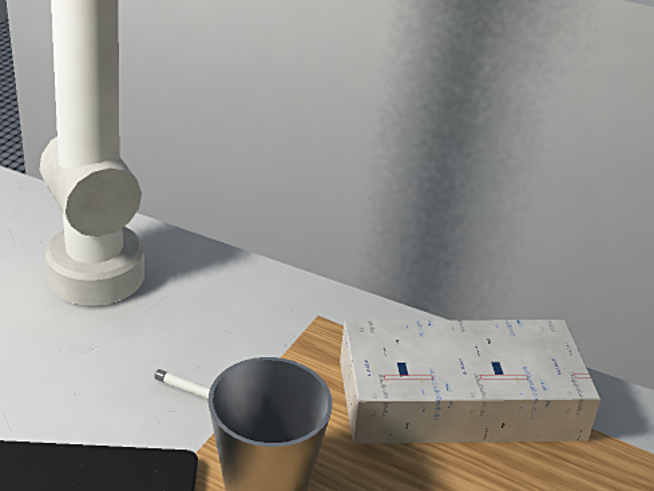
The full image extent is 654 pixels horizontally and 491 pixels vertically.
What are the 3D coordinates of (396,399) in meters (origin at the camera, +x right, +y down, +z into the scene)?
(0.048, 0.107, 0.715)

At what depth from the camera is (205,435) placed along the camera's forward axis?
28.87 inches

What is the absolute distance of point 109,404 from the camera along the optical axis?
2.460ft

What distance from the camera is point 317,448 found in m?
0.652

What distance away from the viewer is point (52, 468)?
0.680m

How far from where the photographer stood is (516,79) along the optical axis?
1.001 meters

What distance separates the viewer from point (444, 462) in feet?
2.396

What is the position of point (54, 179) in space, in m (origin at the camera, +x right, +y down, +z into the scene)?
(-0.216, -0.052, 0.789)

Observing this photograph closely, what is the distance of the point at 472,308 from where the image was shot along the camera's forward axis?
3.847 ft

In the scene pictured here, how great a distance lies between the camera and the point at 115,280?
0.825m

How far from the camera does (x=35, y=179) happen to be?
98.4cm
